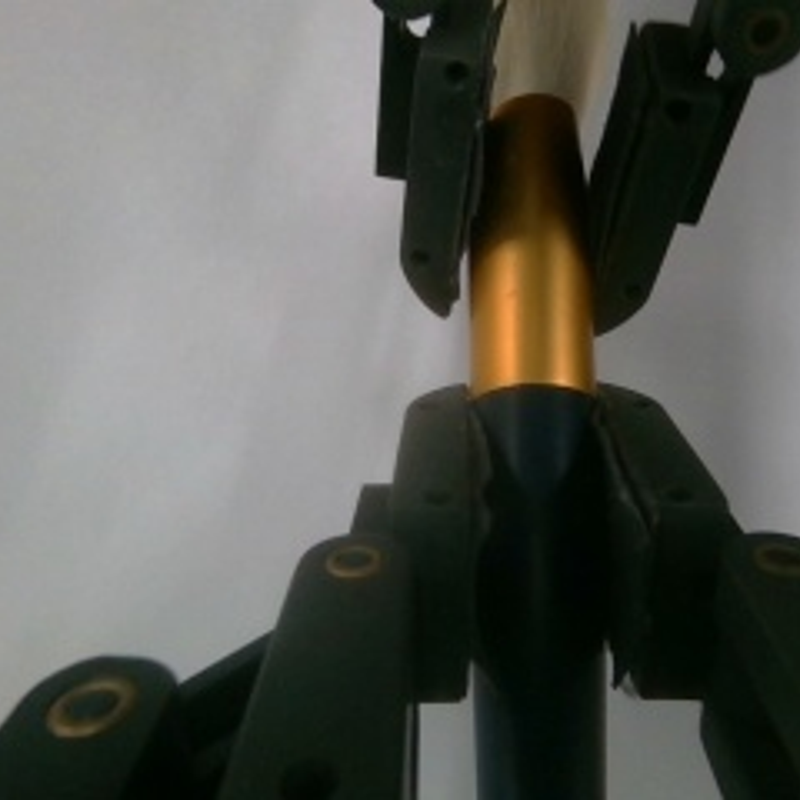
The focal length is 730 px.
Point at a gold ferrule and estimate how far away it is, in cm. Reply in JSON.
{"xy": [528, 251], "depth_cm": 8.7}
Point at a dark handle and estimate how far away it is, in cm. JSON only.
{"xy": [538, 501], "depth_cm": 8.0}
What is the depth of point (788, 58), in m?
0.08
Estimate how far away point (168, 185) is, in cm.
15.7
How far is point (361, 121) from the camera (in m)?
0.17
